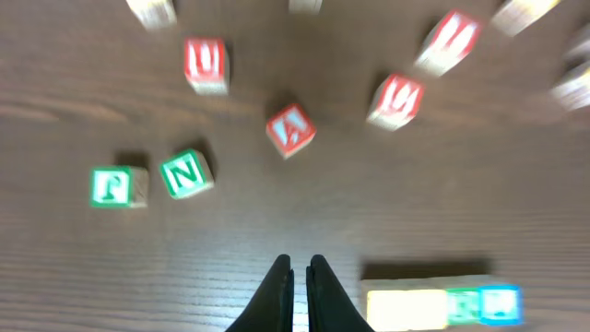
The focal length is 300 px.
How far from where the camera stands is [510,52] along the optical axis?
0.289 metres

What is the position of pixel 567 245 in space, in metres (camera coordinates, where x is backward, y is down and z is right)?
(-0.275, 0.073, 0.251)

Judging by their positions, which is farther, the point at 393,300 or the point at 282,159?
the point at 282,159

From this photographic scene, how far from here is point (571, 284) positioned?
27.2 cm

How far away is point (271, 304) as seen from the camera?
0.066 meters

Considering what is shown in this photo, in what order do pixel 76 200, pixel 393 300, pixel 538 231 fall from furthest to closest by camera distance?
pixel 538 231 > pixel 76 200 > pixel 393 300

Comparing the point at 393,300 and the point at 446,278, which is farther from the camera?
the point at 446,278

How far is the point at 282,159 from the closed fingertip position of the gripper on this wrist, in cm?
17.7

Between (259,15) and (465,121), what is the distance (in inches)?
8.53

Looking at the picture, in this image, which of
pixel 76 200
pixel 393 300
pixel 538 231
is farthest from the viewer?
pixel 538 231

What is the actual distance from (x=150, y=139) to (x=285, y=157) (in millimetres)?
119

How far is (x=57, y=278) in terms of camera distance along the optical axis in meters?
0.248

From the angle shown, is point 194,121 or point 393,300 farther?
point 194,121

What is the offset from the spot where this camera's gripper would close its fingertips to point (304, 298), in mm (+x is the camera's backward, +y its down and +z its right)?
(-163, 80, 8)

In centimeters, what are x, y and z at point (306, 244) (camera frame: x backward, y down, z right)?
(-26.2, 6.8, 0.9)

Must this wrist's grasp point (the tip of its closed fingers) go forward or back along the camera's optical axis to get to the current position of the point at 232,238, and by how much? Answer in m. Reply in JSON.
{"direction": "forward", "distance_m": 0.164}

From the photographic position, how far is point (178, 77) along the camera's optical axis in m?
0.269

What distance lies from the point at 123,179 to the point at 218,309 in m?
0.132

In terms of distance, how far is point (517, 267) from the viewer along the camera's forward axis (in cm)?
27.1

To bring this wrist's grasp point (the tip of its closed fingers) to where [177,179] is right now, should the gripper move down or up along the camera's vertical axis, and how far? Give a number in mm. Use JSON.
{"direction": "up", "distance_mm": 24}

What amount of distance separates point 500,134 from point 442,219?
10.0 cm

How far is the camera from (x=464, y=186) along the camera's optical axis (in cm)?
27.4

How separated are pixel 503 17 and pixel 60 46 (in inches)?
16.34

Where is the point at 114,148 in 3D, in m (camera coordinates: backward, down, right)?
(-0.260, -0.016, -0.159)

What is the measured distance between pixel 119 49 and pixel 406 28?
267mm

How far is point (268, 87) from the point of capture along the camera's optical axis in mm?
273

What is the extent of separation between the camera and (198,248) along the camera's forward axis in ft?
0.842
